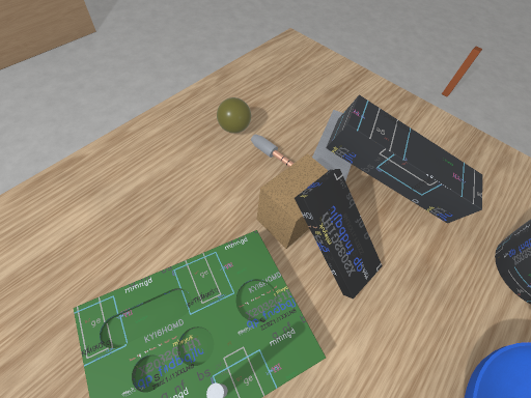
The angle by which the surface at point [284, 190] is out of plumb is 90°.
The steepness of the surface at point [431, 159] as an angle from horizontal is 16°.
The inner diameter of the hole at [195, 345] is 0.025 m.
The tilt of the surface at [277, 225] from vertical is 0°.
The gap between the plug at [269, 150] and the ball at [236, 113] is 0.012 m.
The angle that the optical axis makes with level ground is 58°.
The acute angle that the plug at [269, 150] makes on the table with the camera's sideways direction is 41°.
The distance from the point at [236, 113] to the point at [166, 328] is 0.207 m.
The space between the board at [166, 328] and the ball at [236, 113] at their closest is 0.119 m.
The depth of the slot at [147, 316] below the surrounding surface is 0.004 m.
